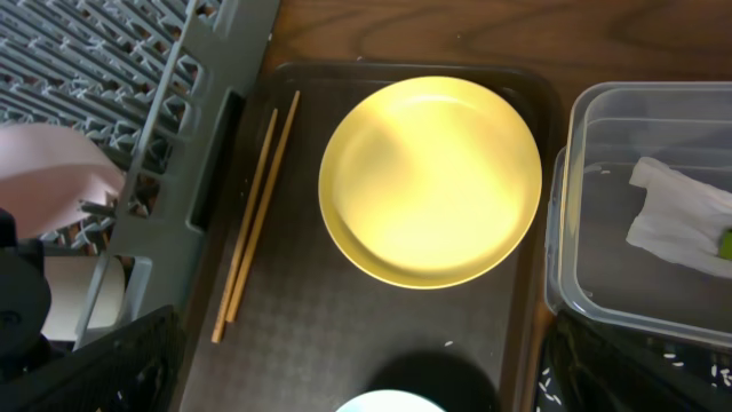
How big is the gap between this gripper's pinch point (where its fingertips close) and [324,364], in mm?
247

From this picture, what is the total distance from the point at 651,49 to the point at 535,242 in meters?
0.190

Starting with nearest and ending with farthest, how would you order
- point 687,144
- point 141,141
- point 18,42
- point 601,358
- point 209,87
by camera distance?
point 601,358, point 687,144, point 141,141, point 209,87, point 18,42

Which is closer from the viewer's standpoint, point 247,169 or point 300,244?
point 300,244

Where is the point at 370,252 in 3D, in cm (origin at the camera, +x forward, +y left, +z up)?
(32.5, -0.6, -4.2)

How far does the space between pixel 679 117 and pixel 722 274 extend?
0.113m

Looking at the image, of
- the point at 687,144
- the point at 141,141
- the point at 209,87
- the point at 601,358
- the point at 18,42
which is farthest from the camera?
the point at 18,42

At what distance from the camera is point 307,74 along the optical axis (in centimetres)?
39.3

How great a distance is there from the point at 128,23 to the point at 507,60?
1.492 feet

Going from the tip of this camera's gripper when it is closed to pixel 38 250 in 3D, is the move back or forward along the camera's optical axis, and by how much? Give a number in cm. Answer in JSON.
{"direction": "forward", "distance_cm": 11.4}

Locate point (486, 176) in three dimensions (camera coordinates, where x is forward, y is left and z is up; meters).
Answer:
(0.313, -0.104, 0.023)

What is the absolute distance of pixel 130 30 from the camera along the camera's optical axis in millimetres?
459

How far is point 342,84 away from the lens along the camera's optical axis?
0.379 meters

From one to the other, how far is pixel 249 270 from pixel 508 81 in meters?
0.297

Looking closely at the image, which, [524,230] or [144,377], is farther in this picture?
[524,230]

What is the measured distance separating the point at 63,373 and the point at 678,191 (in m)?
0.326

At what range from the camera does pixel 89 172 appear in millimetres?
281

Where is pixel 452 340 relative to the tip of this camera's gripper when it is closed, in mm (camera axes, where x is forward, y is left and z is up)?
(197, -71, -72)

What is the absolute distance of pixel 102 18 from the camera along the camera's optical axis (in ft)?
1.455

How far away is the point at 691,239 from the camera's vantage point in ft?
0.819

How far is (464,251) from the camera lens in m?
0.303

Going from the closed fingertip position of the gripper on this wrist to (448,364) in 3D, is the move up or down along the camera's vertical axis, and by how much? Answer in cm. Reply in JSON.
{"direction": "down", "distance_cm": 9.0}

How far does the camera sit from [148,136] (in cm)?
30.6

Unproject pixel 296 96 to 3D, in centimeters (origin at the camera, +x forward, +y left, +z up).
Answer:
(38.8, 6.9, 11.2)

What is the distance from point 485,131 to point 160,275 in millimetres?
319

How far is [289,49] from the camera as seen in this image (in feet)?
1.361

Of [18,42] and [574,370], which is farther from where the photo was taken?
[18,42]
